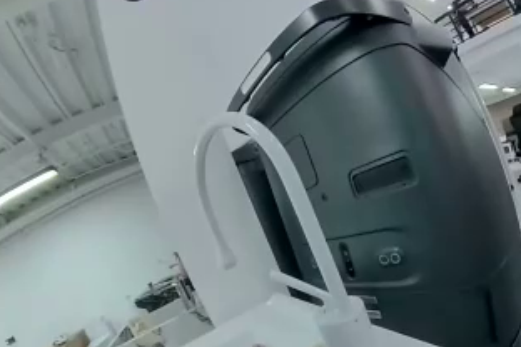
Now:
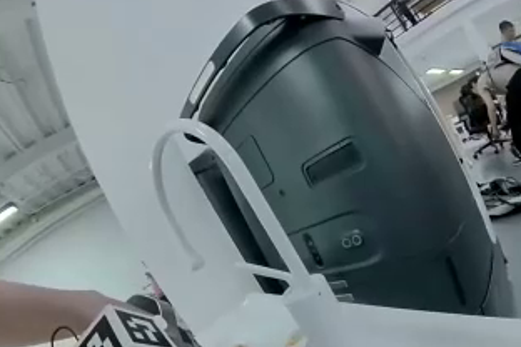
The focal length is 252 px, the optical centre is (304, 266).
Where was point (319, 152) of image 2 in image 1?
[370, 162]
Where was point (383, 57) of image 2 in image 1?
[447, 69]
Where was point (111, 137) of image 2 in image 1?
[156, 119]
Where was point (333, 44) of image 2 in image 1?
[397, 49]
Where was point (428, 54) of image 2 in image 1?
[482, 68]
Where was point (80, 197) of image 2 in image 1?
[121, 170]
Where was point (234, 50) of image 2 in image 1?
[293, 44]
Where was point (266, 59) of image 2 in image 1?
[325, 57]
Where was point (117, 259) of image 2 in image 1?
[149, 235]
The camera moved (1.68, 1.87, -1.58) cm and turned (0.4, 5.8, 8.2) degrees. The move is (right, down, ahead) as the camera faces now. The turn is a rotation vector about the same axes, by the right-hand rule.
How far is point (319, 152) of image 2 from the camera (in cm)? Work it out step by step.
In image 1: (370, 162)
Lens distortion: too large to triangulate
Estimated depth ≈ 45.3 cm
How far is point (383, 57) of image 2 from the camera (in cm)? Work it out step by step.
In image 1: (447, 69)
Lens distortion: too large to triangulate
Estimated depth ≈ 41.3 cm
